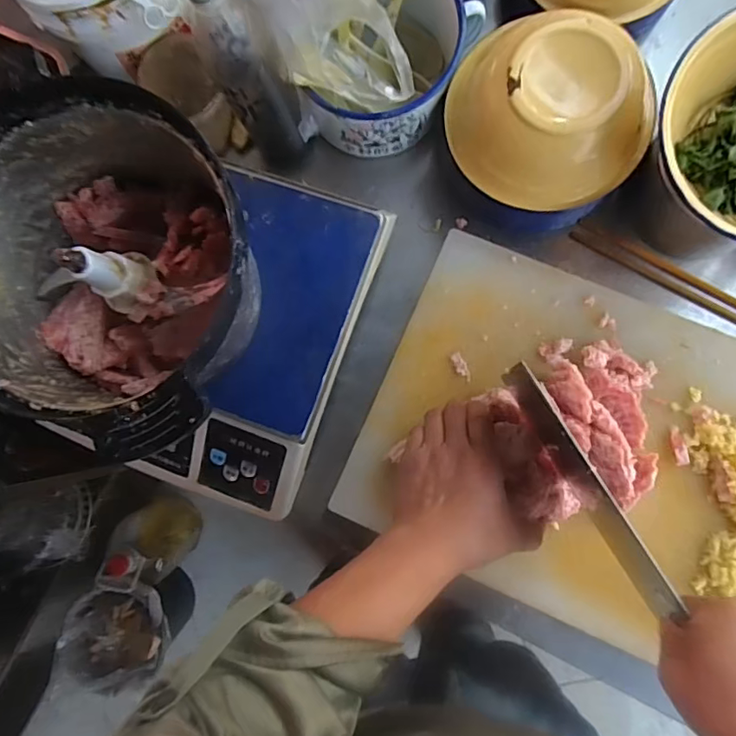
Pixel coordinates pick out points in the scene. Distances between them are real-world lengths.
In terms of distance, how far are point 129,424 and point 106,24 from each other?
0.389 metres

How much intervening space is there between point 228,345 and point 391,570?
20.6 cm

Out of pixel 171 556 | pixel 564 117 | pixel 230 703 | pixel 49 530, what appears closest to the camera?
pixel 230 703

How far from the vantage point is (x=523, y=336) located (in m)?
0.571

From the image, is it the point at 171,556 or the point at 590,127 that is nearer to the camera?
the point at 590,127

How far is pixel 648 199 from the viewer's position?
585mm

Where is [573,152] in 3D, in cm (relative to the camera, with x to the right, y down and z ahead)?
(18.8, -20.1, 52.3)

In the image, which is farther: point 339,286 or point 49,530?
point 49,530

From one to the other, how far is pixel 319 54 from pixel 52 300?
12.00 inches

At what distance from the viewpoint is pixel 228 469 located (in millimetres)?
526

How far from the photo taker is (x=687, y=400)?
561mm

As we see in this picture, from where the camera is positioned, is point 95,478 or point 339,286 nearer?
point 339,286

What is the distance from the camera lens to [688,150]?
503 millimetres

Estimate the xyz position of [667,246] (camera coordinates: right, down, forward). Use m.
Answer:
(0.308, -0.127, 0.594)

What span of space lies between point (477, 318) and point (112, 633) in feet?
3.324

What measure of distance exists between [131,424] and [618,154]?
1.649 ft

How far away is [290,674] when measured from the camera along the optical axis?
30.7 centimetres

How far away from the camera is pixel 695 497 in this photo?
1.808 ft

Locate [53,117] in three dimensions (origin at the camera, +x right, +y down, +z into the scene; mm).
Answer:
(-222, -175, 353)

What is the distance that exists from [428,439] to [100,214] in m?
0.339

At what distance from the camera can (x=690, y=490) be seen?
55.2 centimetres

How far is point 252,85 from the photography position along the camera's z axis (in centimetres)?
48.6

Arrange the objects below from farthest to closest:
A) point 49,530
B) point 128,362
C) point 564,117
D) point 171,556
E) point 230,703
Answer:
point 171,556 → point 49,530 → point 564,117 → point 128,362 → point 230,703
